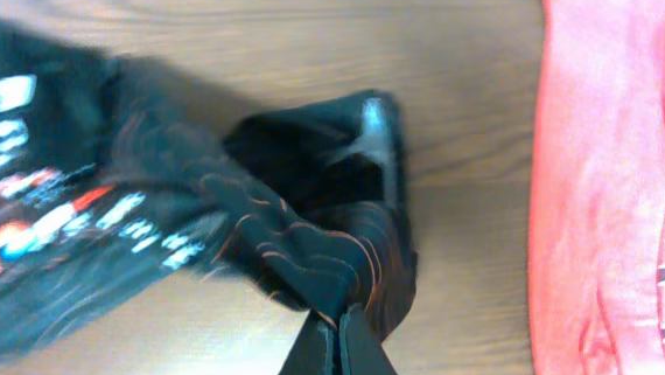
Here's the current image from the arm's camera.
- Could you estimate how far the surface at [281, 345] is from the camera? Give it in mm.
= 303
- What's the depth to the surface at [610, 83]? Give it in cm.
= 34.1
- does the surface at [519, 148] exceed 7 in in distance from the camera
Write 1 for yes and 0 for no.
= 1
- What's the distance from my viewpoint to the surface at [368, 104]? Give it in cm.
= 36.3
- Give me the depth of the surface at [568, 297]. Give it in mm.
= 293
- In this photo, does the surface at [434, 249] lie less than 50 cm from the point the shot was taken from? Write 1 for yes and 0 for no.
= 1
